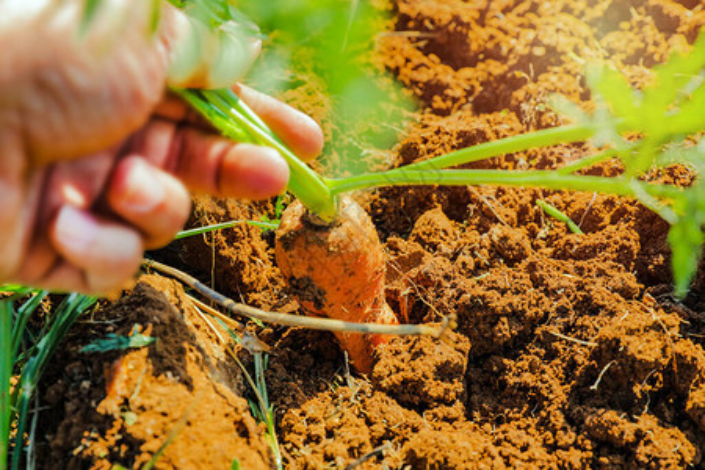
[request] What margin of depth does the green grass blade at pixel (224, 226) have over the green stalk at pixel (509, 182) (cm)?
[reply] approximately 6.7 centimeters
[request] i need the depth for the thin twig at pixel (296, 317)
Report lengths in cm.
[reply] approximately 31.7 centimeters
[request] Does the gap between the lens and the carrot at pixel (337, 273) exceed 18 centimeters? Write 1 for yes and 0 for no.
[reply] 1
